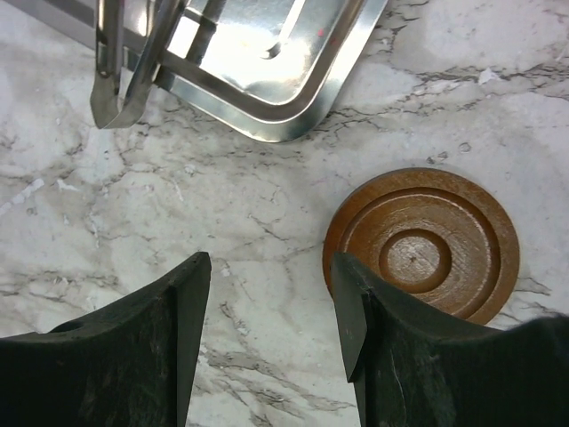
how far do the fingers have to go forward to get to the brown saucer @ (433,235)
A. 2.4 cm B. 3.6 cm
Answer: B
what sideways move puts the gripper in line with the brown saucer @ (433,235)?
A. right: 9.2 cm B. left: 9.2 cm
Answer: A
